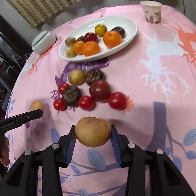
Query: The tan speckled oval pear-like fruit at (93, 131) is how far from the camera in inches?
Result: 3.7 inches.
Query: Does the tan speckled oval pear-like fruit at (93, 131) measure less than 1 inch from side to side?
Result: No.
